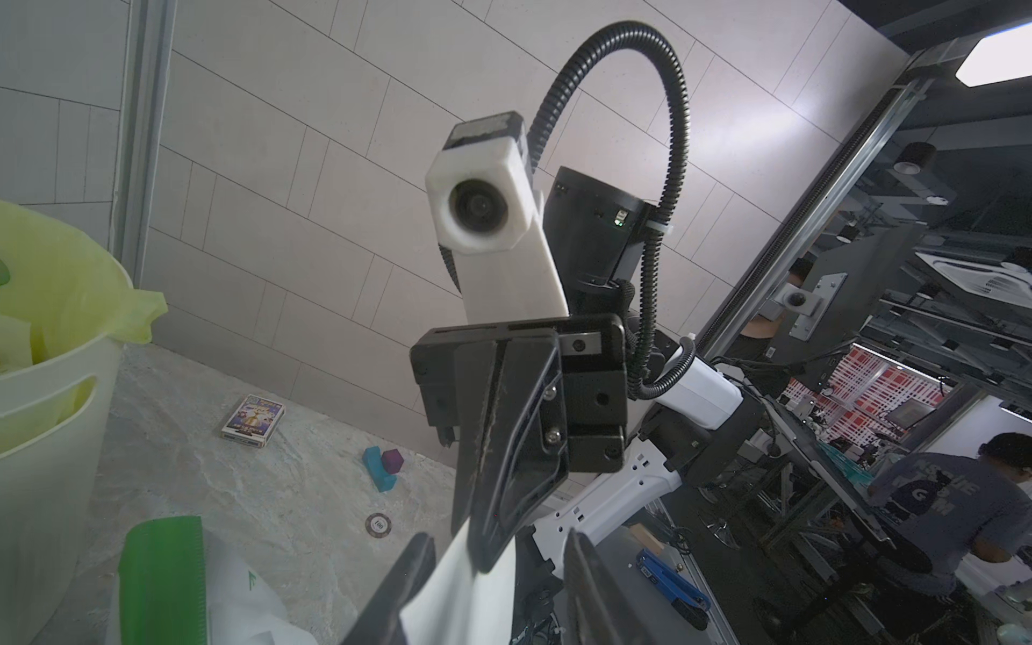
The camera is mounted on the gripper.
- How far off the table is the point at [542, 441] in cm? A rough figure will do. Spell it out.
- Forty-one centimetres.
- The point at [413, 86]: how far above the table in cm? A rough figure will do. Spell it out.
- Fifty-four centimetres.
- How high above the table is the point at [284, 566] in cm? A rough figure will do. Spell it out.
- Zero centimetres.
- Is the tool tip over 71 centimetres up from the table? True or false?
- False.
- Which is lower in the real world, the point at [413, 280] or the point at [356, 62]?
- The point at [413, 280].
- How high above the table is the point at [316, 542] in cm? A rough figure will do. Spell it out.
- Zero centimetres.
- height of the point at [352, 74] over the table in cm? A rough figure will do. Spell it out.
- Fifty-two centimetres.
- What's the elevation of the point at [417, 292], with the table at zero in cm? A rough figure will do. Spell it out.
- Twenty-six centimetres.
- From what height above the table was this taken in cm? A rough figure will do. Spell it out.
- Forty-nine centimetres.
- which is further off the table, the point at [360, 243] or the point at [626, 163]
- The point at [626, 163].
